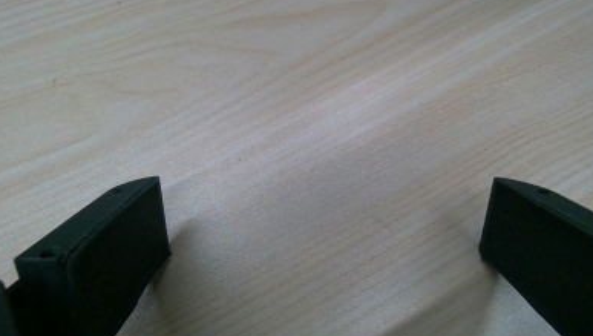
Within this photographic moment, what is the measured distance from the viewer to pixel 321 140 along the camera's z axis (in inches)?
4.69

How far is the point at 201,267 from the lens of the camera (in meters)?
0.100

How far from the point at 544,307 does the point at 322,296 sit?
53 millimetres

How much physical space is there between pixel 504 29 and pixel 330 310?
0.137 m

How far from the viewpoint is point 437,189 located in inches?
4.36

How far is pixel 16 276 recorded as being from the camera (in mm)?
100

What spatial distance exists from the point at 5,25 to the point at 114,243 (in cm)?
14.4

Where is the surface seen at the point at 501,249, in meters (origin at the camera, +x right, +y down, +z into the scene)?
(0.050, 0.020, 0.080)

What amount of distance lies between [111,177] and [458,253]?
116 mm

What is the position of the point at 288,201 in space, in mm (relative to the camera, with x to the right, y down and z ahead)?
(-3, 11, 109)

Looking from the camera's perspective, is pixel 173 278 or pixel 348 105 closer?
pixel 173 278

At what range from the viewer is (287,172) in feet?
0.373

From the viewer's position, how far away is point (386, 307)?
9.5 cm

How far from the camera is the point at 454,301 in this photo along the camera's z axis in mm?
95

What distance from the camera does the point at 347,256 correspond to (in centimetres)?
10.1

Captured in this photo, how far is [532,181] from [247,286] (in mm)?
100

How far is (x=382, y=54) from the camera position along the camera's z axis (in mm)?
137

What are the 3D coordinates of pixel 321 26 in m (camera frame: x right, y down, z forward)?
(0.010, -0.061, 0.144)

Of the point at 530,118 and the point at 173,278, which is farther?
the point at 530,118

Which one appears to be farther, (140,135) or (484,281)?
(140,135)
